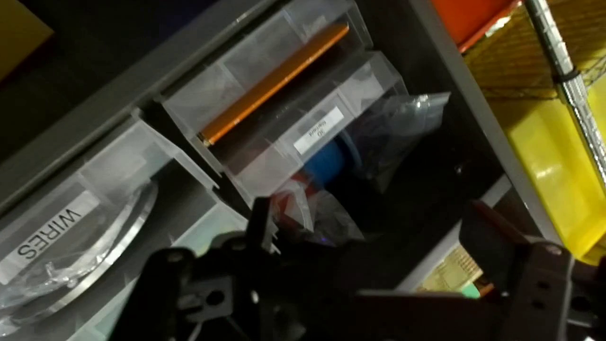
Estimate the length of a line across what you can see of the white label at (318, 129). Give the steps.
True span ≈ 8.1 cm
Edges: (296, 150), (340, 110)
Span in pixels = √((340 - 296)² + (150 - 110)²) = 59 px
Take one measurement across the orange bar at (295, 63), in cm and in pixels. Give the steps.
True span ≈ 22.9 cm
Edges: (202, 140), (346, 22)
Span in pixels = √((346 - 202)² + (140 - 22)²) = 186 px
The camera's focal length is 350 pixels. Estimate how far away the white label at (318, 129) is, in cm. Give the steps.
Depth = focal length × true span / span in pixels = 350 × 8.1 / 59 = 48.1 cm
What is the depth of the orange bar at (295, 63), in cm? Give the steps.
Depth = focal length × true span / span in pixels = 350 × 22.9 / 186 = 43.1 cm
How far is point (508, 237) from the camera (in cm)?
12.6
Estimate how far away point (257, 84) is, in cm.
42.6
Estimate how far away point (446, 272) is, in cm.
49.6
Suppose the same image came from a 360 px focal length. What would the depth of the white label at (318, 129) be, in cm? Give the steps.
Depth = focal length × true span / span in pixels = 360 × 8.1 / 59 = 49.4 cm
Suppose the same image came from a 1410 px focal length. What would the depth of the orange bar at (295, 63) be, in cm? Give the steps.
Depth = focal length × true span / span in pixels = 1410 × 22.9 / 186 = 173.6 cm
